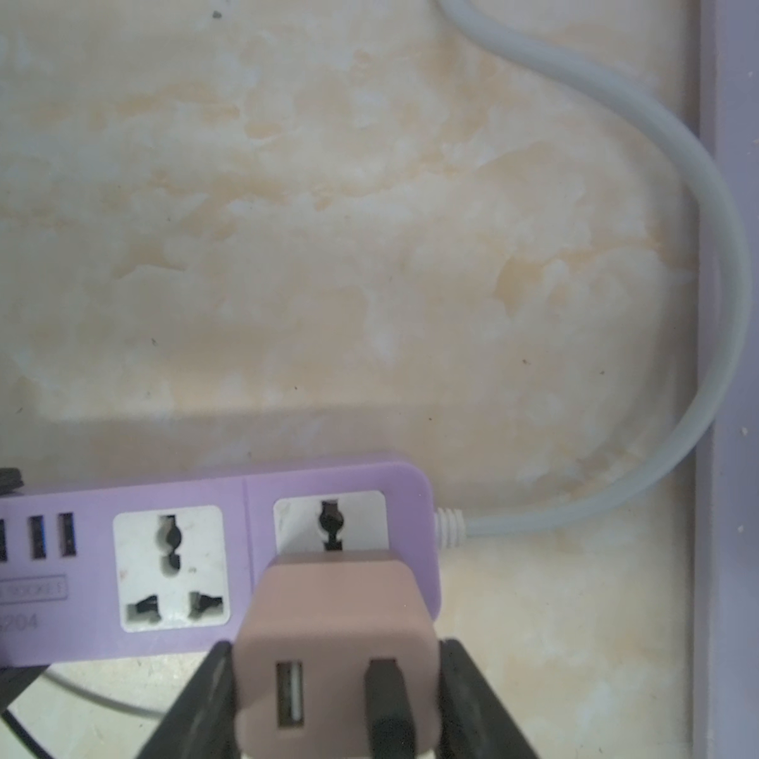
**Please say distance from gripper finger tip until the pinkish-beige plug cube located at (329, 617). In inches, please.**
Approx. 0.6 inches

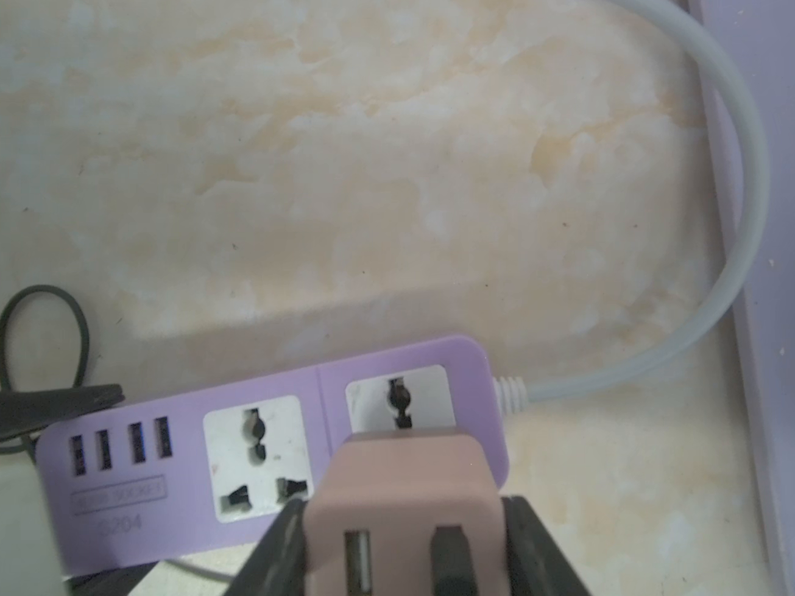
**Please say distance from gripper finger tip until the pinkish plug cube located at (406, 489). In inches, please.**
Approx. 0.8 inches

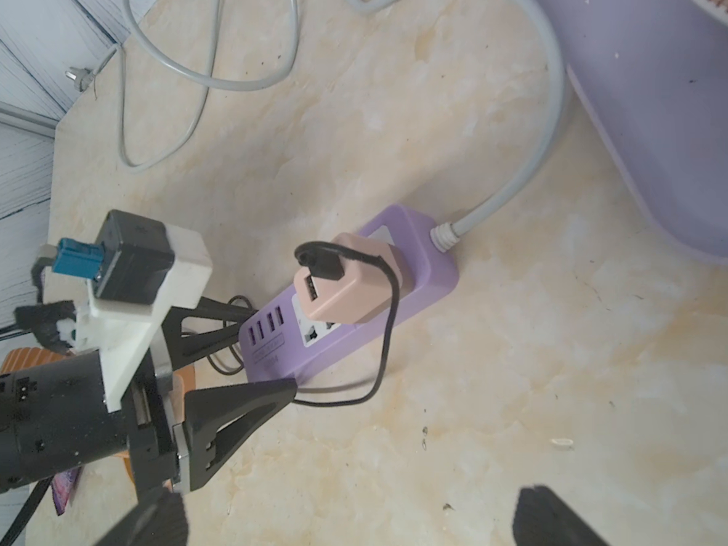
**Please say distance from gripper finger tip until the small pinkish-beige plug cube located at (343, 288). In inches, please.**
Approx. 3.9 inches

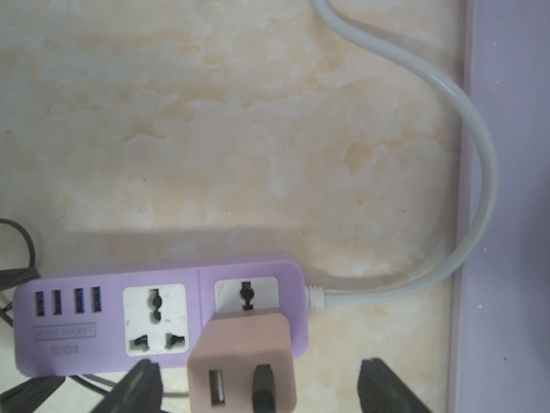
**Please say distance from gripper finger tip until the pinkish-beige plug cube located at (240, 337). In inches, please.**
Approx. 1.1 inches

